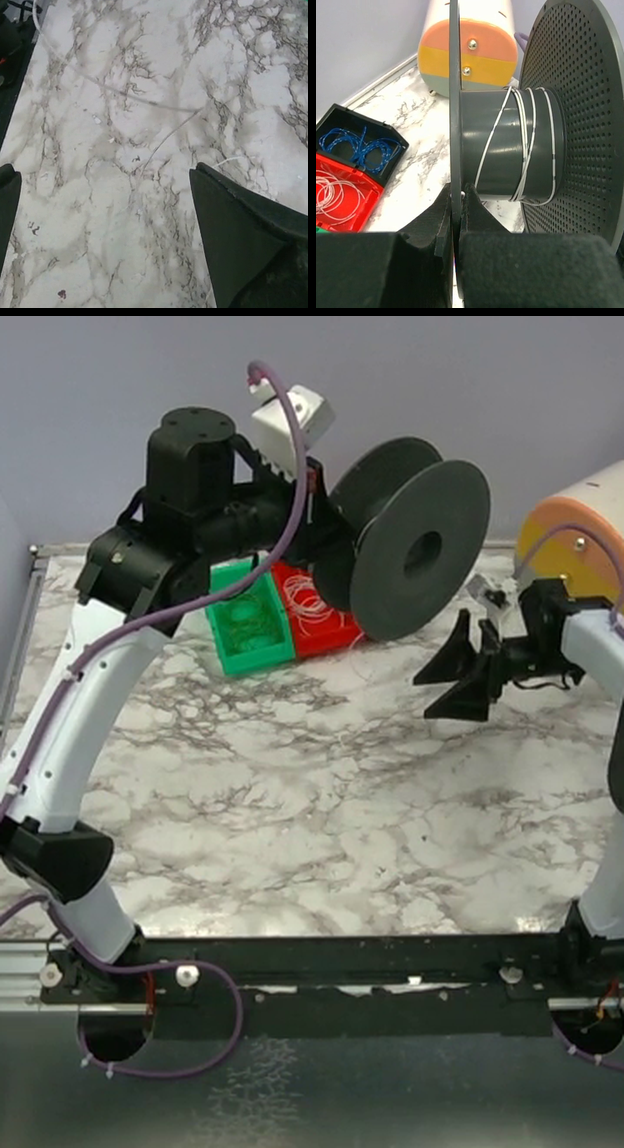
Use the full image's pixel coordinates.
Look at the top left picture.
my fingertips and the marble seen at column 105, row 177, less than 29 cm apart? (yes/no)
yes
